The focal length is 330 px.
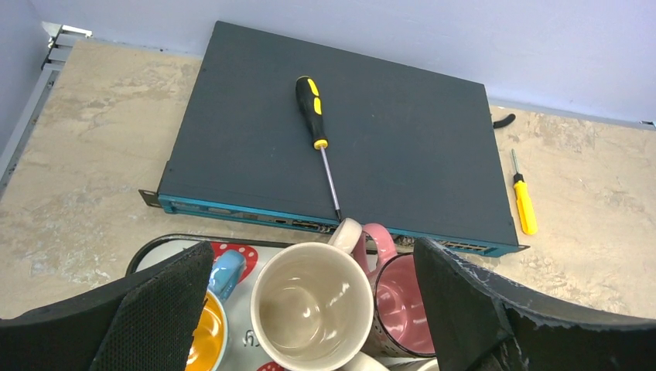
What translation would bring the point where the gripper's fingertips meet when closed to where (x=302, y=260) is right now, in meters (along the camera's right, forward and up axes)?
(-0.018, 0.133, -0.035)

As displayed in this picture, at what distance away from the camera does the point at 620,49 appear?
54.8 cm

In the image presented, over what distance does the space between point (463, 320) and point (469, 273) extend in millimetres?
13

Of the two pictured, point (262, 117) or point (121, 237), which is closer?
point (121, 237)

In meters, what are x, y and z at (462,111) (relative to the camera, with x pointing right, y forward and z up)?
(0.201, 0.515, 0.120)

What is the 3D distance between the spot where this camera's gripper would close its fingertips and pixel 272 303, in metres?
0.236

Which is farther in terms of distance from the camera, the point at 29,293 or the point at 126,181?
the point at 126,181

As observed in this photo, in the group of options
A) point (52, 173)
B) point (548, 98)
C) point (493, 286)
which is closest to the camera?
point (493, 286)

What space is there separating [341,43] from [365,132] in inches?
6.80

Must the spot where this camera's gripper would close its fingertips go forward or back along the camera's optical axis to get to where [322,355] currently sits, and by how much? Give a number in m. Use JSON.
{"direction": "forward", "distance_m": 0.108}

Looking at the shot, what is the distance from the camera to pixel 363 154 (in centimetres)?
43.4

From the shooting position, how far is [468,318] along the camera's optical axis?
0.093 meters

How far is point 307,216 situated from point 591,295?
1.411ft

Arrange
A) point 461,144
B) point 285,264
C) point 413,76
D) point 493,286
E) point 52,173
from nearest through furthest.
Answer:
1. point 493,286
2. point 285,264
3. point 52,173
4. point 461,144
5. point 413,76

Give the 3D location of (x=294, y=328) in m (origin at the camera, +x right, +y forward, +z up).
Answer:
(-0.041, 0.356, -0.150)

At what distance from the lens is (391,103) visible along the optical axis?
0.486 m

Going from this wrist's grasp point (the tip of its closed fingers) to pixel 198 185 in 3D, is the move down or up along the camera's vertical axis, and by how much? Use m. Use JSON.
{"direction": "up", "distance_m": 0.029}

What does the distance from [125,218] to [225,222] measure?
0.108m

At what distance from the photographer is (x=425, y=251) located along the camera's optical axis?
0.436ft

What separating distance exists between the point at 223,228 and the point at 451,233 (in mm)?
277

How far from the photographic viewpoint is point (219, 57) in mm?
449

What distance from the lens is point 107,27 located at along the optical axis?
47.9cm

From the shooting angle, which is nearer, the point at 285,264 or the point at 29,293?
the point at 285,264

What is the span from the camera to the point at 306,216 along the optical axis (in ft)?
1.243

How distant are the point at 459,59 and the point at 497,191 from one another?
0.242 meters

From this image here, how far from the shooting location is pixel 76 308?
0.243 ft

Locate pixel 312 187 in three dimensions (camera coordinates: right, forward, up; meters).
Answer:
(-0.024, 0.395, 0.002)
